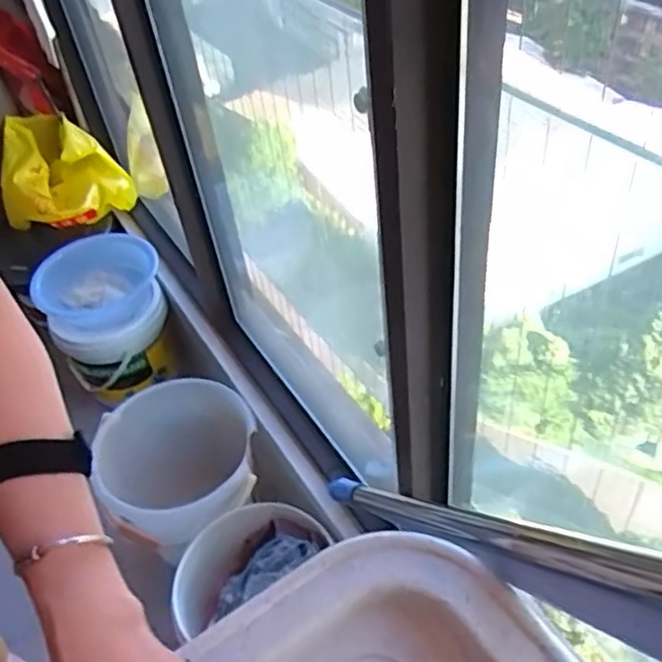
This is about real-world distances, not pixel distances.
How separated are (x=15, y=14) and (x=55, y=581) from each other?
5.682 ft

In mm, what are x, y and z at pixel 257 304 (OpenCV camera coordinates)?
(-158, -58, 1471)

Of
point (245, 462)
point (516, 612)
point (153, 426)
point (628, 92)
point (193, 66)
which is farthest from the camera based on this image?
point (153, 426)

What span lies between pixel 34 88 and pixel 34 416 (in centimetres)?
150.1

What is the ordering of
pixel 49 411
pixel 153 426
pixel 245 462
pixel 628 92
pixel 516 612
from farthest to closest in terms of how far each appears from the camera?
pixel 153 426
pixel 245 462
pixel 628 92
pixel 516 612
pixel 49 411

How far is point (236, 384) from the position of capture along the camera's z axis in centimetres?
131.8

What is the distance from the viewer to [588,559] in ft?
1.281

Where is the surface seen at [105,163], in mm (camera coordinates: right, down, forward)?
(-564, -419, 1701)

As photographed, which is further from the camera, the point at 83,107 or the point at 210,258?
the point at 83,107

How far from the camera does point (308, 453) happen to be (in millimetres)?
1198

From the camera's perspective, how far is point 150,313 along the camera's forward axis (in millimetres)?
1544

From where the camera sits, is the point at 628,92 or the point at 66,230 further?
the point at 66,230

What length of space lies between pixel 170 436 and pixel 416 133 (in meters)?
0.982

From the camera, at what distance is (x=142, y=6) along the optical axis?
38.87 inches

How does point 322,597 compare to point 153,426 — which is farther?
point 153,426

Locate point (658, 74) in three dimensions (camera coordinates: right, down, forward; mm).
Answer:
(247, -193, 499)

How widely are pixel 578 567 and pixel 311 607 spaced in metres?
0.193

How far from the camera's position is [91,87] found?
1649 mm

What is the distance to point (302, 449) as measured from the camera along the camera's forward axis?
1213 mm

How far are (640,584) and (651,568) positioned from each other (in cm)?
1.3

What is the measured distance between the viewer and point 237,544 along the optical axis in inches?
45.21

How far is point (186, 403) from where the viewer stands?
1.325 m

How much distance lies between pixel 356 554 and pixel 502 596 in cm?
10.8
